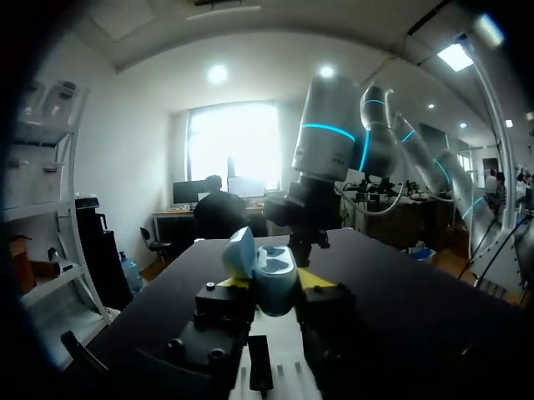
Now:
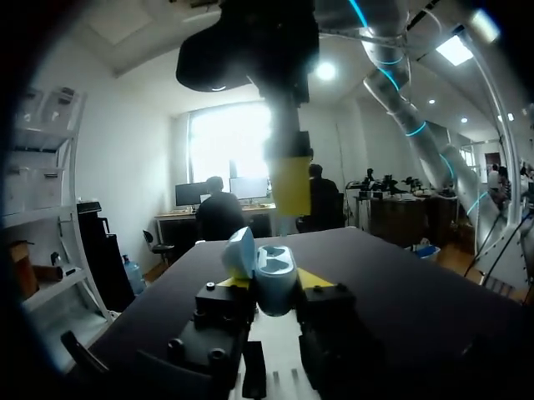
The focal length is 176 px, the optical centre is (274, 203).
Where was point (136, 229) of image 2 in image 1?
[133, 226]
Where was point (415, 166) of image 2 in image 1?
[411, 170]
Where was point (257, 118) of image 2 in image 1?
[257, 118]
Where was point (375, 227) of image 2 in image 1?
[370, 228]
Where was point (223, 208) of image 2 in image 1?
[221, 207]
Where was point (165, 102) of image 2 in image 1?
[165, 100]
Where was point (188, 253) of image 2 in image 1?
[187, 252]
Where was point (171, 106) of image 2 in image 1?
[171, 103]
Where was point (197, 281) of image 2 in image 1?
[196, 280]
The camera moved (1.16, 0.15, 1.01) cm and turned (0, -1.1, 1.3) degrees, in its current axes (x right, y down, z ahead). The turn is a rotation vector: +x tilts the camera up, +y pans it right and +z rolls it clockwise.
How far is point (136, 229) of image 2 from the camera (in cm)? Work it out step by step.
In image 1: (133, 226)
Lens distortion: too large to triangulate
Depth: about 169.6 cm
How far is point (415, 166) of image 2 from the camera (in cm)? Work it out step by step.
In image 1: (411, 170)
Lens distortion: too large to triangulate
Depth: about 241.8 cm
